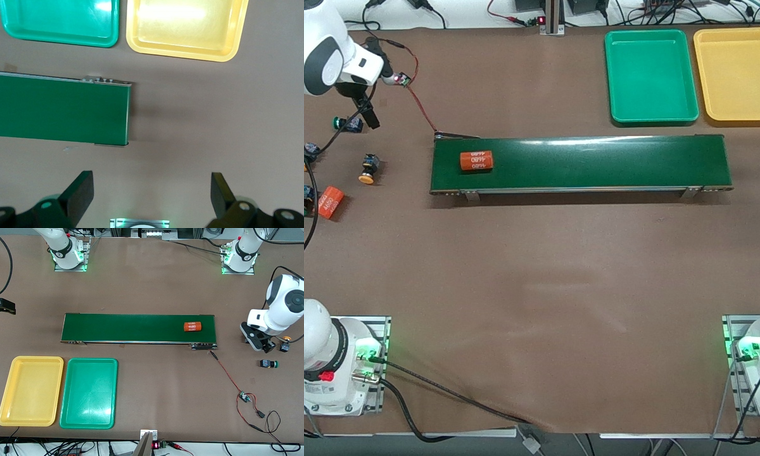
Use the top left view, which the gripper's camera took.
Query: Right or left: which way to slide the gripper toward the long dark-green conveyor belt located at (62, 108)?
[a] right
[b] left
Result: [b]
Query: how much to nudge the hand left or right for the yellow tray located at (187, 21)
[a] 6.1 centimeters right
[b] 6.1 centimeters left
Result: [a]
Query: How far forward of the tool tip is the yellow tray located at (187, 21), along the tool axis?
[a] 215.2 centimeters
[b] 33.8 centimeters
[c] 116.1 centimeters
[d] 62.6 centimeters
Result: [b]
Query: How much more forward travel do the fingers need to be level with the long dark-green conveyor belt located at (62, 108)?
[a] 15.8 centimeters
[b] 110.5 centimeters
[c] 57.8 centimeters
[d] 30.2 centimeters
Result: [d]
